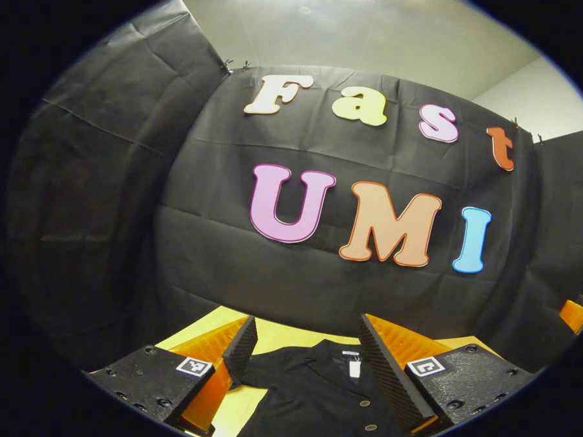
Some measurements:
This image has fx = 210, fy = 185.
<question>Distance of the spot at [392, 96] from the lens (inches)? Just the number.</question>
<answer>29.1</answer>
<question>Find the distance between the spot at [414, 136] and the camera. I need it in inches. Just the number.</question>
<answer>27.5</answer>
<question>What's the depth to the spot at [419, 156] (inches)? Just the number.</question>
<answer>26.7</answer>
